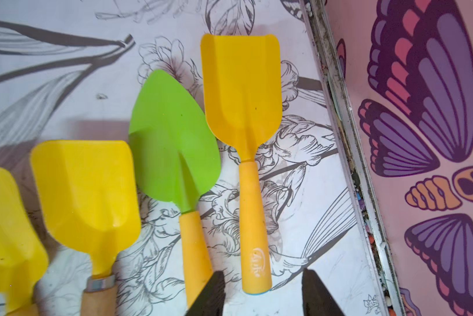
What move do the gripper fingers need, in their own frame, to reach the yellow shovel at column 240, row 91? Answer: 0.023 metres to the left; 0.069 metres up; 0.123 metres forward.
